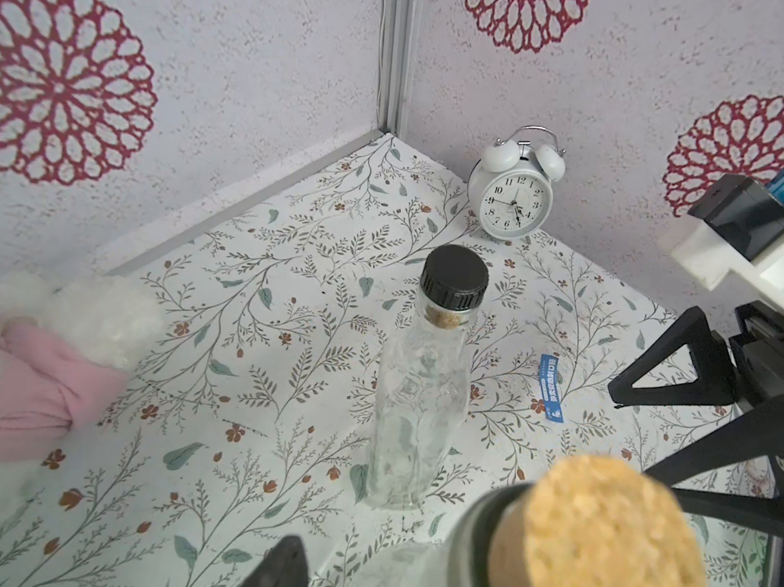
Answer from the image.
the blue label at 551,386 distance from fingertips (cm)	38.9
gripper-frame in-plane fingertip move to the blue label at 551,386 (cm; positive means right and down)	12.5, 18.0
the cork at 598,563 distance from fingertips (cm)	5.3
